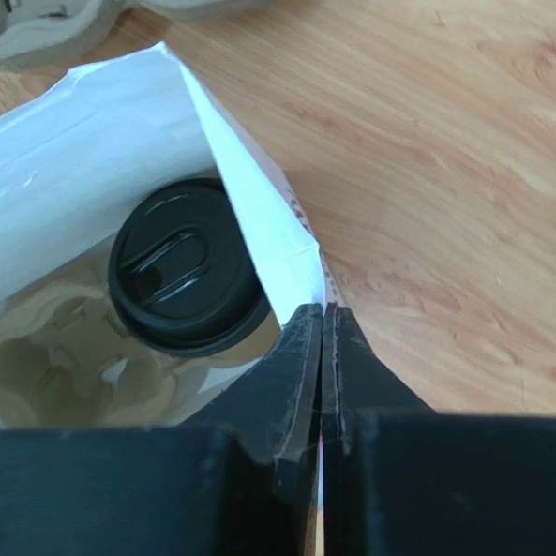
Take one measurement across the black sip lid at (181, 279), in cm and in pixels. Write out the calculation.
Real span ≈ 8.3 cm
Edge pixels: (149, 196), (210, 354)
Span in the image = √((210 - 149)² + (354 - 196)²) = 169 px
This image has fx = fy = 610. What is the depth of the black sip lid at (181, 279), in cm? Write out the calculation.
Depth = focal length × real span / span in the image = 610 × 8.3 / 169 = 30.0 cm
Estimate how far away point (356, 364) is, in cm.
10.2
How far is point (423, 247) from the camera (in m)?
0.40
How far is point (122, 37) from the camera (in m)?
0.39
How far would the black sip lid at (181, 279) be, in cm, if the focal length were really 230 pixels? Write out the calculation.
Depth = focal length × real span / span in the image = 230 × 8.3 / 169 = 11.3 cm
